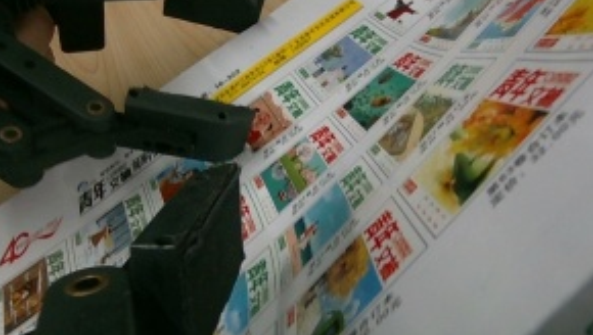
### is the surface at (76, 17) further away than 370 millimeters from cam
No

### Distance of the surface at (135, 68) from the lens?
About 265 millimeters

### Depth estimate for the surface at (358, 29), please.
About 171 millimeters

### Does the gap between the lens and the surface at (309, 33) exceed 360 millimeters?
No

